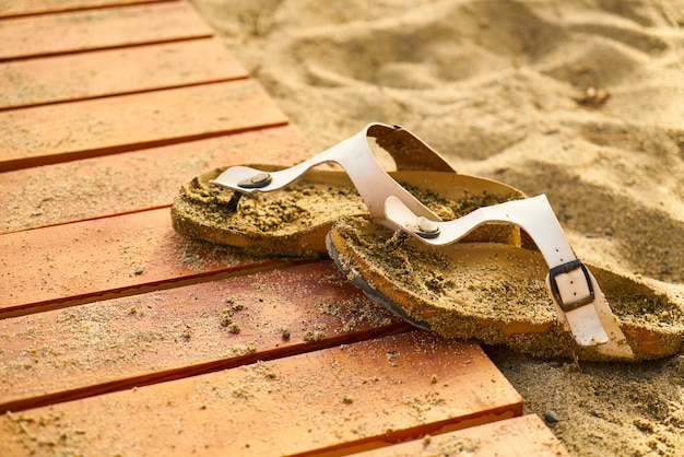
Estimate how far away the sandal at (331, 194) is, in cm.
125.2
